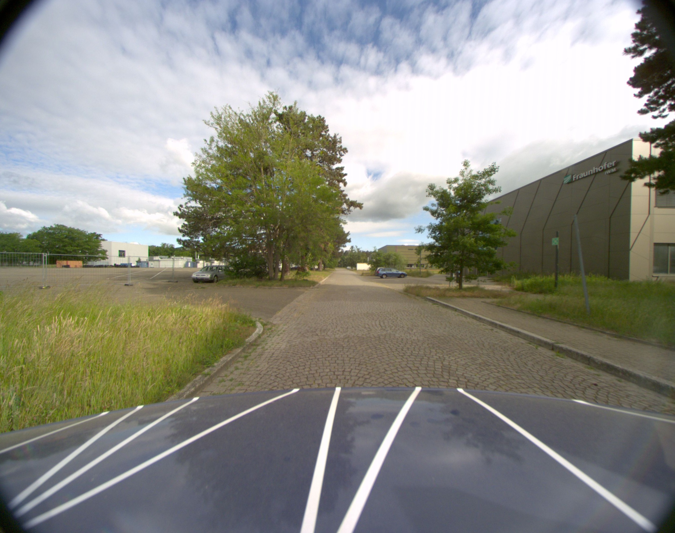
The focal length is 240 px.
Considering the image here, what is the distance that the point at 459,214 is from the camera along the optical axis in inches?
528

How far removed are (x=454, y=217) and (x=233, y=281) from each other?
51.5 feet

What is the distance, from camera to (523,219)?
81.9 ft

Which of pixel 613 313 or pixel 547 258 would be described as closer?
pixel 613 313

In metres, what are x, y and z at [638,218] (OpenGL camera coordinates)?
(19.83, 3.34, -15.71)

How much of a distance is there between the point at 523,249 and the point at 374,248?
24210 millimetres

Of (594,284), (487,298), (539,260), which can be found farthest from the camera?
(539,260)

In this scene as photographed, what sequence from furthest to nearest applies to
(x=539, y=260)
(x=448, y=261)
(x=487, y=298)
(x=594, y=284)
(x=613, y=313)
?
(x=539, y=260)
(x=594, y=284)
(x=448, y=261)
(x=487, y=298)
(x=613, y=313)

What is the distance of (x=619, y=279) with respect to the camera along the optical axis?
1625 centimetres

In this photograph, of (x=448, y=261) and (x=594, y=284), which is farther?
(x=594, y=284)

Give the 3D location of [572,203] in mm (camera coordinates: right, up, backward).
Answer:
(19347, 5457, -19618)

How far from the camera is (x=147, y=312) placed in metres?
5.38

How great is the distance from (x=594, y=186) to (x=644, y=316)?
1831cm

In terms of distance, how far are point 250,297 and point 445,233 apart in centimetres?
1075

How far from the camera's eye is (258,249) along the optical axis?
21.5 m

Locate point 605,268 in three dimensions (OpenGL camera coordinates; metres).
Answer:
(19.35, 0.07, -17.24)

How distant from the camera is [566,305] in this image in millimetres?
7142

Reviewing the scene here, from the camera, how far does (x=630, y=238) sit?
1579cm

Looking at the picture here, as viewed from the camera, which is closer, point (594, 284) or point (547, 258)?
point (594, 284)

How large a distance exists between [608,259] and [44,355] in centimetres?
2660

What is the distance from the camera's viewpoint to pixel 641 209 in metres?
15.7

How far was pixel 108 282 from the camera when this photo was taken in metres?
19.2

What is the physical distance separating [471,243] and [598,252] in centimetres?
1430
